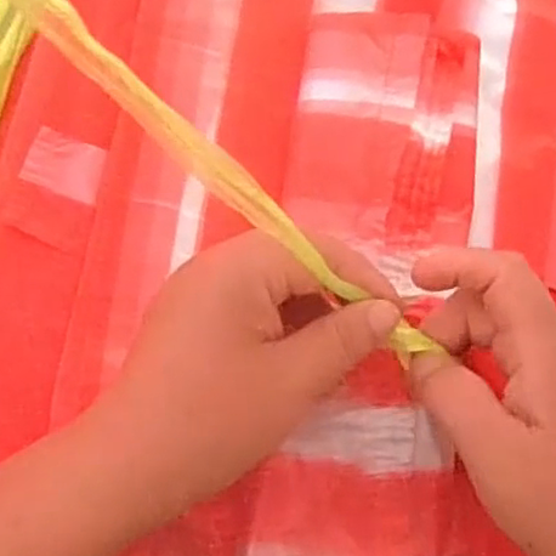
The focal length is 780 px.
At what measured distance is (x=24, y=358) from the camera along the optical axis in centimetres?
35.1

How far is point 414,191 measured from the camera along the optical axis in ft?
1.190

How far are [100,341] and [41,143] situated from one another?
0.098 meters

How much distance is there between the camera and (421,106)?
1.205ft

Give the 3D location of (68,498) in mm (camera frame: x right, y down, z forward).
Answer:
(-69, 72, 254)

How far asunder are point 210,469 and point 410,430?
11.4cm

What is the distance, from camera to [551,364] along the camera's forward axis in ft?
0.961

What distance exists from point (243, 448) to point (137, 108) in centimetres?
12.1

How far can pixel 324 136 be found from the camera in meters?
0.370

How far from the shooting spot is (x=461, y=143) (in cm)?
38.4

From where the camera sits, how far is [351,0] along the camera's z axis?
406mm

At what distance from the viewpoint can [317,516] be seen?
0.337m

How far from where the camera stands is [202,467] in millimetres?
266

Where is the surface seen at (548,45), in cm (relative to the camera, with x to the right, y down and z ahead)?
(14.7, -12.7, 42.5)

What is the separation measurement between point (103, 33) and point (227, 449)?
0.219 meters

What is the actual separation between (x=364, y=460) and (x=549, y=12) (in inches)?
10.42

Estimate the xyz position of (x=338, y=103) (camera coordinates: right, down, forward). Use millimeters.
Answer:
(28, -83, 371)
